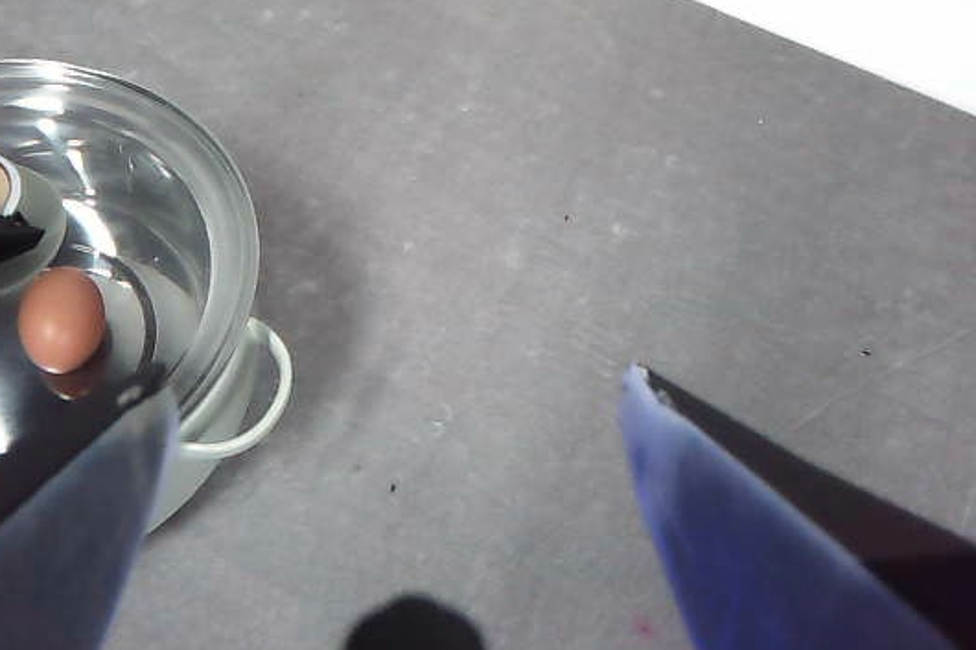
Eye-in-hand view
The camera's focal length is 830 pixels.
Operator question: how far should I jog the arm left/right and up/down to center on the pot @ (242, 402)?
0.082 m to the left, 0.169 m down
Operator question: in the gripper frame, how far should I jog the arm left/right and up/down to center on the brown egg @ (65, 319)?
0.173 m to the left, 0.129 m down
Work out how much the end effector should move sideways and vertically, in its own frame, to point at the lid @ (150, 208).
0.143 m to the left, 0.092 m down
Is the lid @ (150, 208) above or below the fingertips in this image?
above
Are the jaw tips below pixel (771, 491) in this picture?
no
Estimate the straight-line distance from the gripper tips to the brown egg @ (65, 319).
0.344 m
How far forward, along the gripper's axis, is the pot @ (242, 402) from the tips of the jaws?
0.252 m
